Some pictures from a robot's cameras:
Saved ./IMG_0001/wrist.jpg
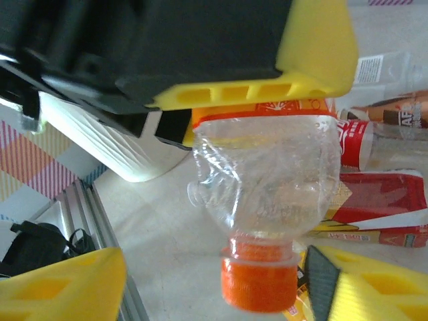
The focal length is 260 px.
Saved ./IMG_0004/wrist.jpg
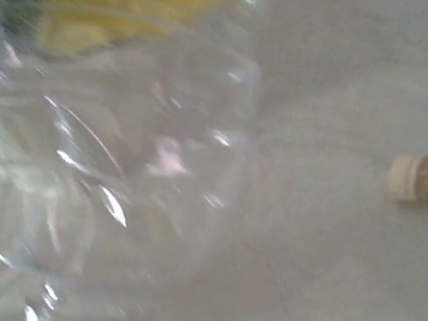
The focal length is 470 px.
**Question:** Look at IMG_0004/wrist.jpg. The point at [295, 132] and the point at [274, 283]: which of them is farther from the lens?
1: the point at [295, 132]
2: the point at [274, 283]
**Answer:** 1

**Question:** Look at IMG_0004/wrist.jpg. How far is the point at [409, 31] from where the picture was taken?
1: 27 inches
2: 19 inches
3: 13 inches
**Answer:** 2

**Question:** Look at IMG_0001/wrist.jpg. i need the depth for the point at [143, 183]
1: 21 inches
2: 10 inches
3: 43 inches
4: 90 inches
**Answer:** 1

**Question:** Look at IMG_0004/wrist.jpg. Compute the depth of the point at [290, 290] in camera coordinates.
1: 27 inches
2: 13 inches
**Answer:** 2

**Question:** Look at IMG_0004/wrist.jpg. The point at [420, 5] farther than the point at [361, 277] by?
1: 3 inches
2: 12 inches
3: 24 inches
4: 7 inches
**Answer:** 4

